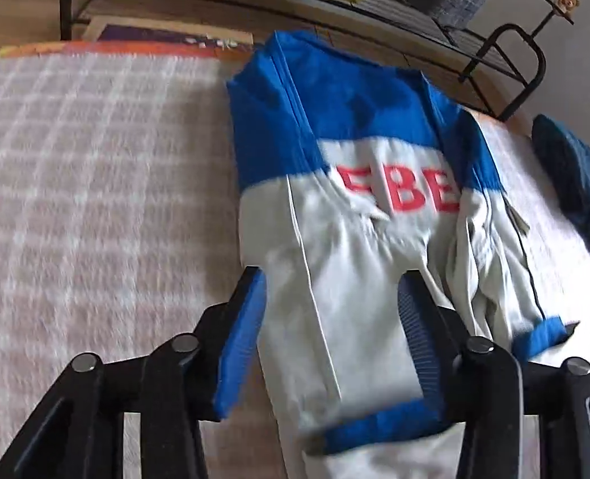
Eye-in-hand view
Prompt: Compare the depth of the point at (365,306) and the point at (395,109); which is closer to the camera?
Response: the point at (365,306)

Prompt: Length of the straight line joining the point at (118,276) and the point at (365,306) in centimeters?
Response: 17.1 centimetres

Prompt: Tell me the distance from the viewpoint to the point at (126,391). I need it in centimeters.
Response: 7.3 centimetres

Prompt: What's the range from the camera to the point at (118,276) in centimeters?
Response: 22.4 centimetres

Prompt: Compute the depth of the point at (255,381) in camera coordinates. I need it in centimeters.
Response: 21.9 centimetres

